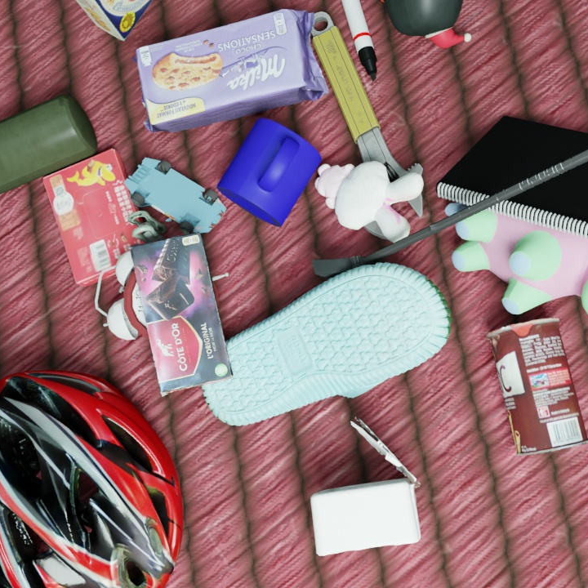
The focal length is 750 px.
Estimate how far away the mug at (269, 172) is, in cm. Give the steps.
Endpoints: (295, 132), (246, 211)
True size ≈ 9.5 cm
Apparent size = √((295 - 246)² + (211 - 132)²) = 93 px
Depth = focal length · true size / apparent size = 750 · 9.5 / 93 = 76.6 cm
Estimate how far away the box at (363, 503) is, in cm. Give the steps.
Endpoints: (358, 417), (358, 550)
True size ≈ 12.6 cm
Apparent size = 550 - 417 = 133 px
Depth = focal length · true size / apparent size = 750 · 12.6 / 133 = 71.1 cm
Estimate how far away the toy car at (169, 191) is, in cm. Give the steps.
Endpoints: (134, 171), (217, 223)
True size ≈ 10.7 cm
Apparent size = √((217 - 134)² + (223 - 171)²) = 98 px
Depth = focal length · true size / apparent size = 750 · 10.7 / 98 = 81.9 cm
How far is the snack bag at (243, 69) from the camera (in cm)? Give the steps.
Endpoints: (141, 91), (313, 50)
True size ≈ 19.5 cm
Apparent size = √((313 - 141)² + (91 - 50)²) = 177 px
Depth = focal length · true size / apparent size = 750 · 19.5 / 177 = 82.6 cm
